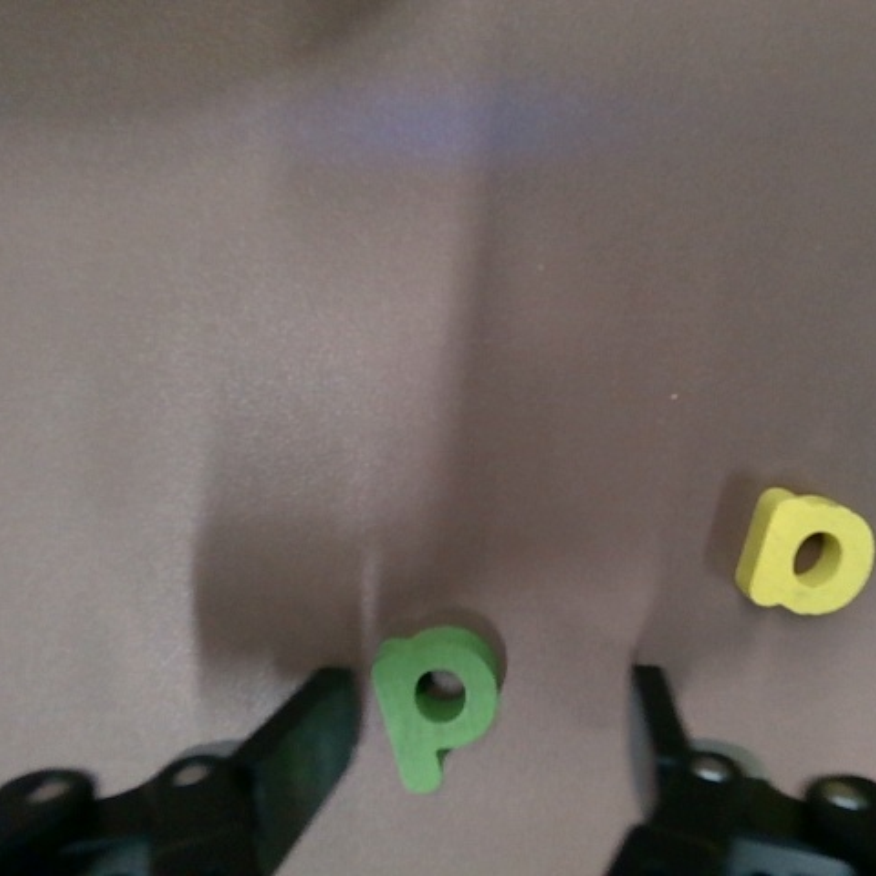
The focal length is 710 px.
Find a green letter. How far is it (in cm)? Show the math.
Location: (433, 701)
Edges: (383, 723), (498, 688)
Size in the image = sqrt((498 - 383)**2 + (723 - 688)**2) = 120 px
Actual size ~ 2.5 cm
Distance = focal length * actual size / size in the image = 710 * 2.5 / 120 = 14.8 cm
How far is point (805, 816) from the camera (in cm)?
10.5
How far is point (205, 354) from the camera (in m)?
0.133
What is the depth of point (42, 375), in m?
0.131
